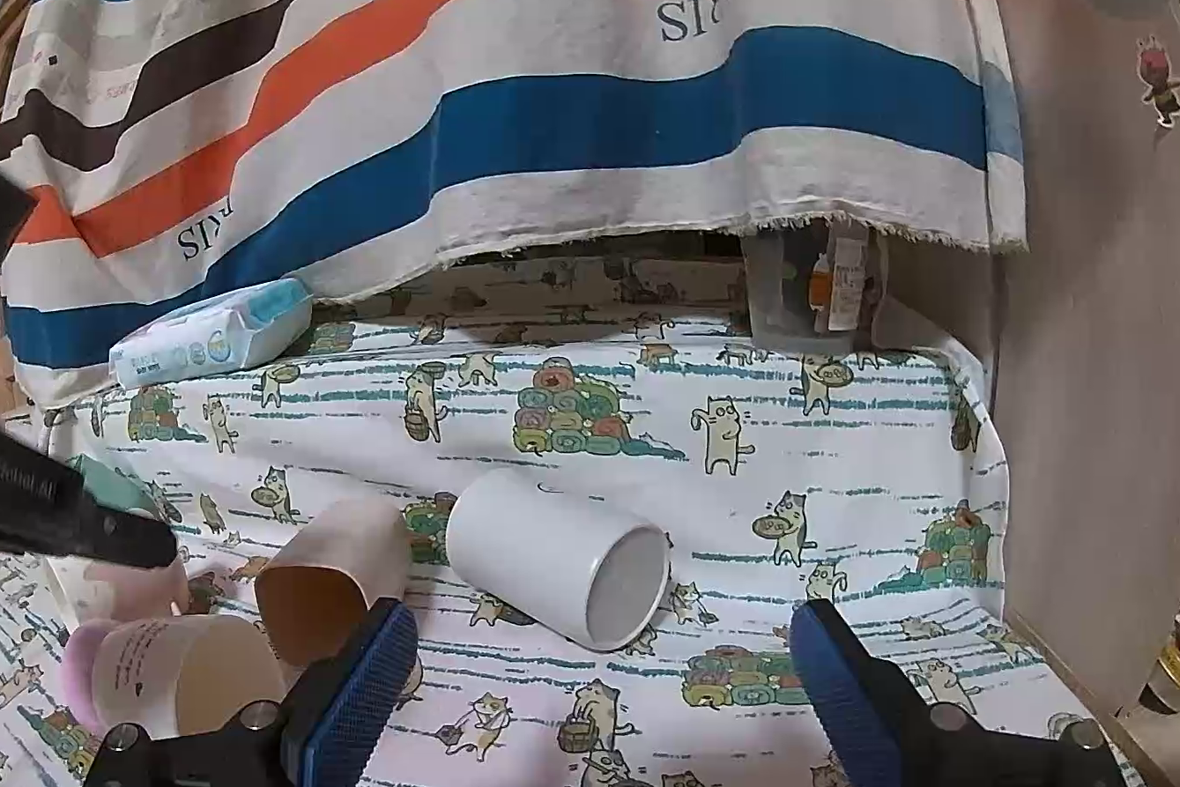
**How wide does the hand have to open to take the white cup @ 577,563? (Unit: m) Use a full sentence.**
The breadth of the white cup @ 577,563 is about 0.072 m.

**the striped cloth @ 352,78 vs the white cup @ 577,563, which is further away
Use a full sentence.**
Comparing how far the striped cloth @ 352,78 and the white cup @ 577,563 are from the camera, the farther is the striped cloth.

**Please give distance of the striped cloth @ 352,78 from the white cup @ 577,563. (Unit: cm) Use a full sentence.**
The distance of the striped cloth @ 352,78 from the white cup @ 577,563 is about 39.6 cm.

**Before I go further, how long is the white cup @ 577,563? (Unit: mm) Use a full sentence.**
The true length of the white cup @ 577,563, not its pixel size, is 131 mm.

